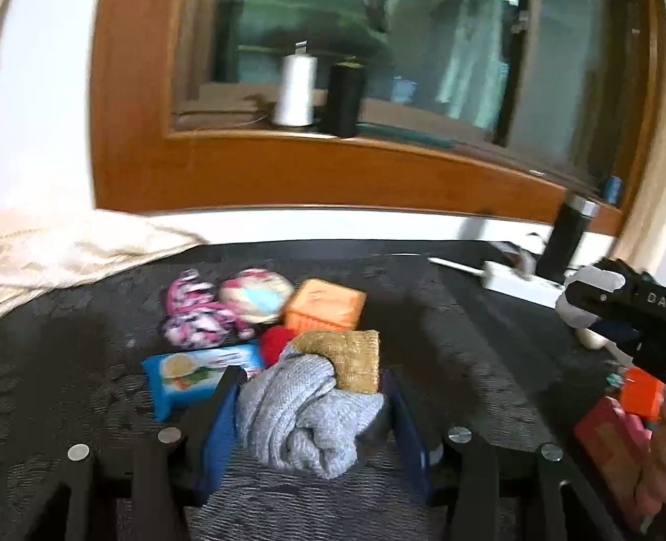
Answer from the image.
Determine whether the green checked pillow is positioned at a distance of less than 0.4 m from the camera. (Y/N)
I don't see any green checked pillow in this image.
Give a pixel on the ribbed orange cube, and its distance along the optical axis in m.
(x=325, y=306), 0.283 m
